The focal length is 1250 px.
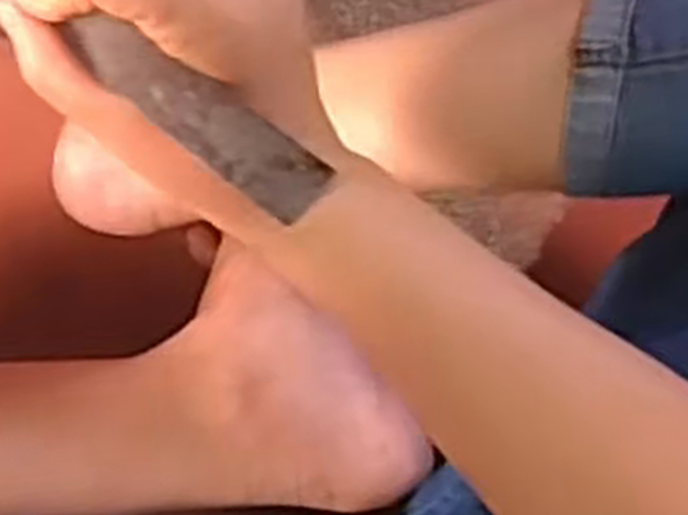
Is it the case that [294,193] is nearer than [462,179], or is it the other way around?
[294,193]

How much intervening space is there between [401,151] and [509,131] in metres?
0.043

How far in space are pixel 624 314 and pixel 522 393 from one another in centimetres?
10.6

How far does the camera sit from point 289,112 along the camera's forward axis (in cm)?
38.3

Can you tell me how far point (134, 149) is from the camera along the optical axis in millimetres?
383

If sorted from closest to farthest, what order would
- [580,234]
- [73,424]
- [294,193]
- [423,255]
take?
[294,193], [423,255], [73,424], [580,234]

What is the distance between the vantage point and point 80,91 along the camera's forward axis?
0.375m

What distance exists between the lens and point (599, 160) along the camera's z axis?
0.456 metres

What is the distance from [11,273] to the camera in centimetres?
59.5

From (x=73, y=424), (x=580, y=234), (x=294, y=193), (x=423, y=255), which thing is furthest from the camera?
(x=580, y=234)

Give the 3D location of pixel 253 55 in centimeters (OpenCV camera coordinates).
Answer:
(-2.7, -5.9, 36.6)

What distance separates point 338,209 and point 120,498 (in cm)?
15.0

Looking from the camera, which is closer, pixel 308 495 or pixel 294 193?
pixel 294 193

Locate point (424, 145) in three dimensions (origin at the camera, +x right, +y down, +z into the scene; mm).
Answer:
(31, -43, 483)

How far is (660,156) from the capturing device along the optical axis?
0.447 m

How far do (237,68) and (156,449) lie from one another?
172 mm

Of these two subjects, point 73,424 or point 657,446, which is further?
point 73,424

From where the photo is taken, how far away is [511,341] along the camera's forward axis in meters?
0.380

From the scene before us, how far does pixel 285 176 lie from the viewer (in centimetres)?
35.3

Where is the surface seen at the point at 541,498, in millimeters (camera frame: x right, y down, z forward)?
(60, 74, 382)

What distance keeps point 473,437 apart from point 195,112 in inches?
5.18

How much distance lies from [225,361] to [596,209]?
21.4 centimetres

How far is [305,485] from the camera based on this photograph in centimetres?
48.7
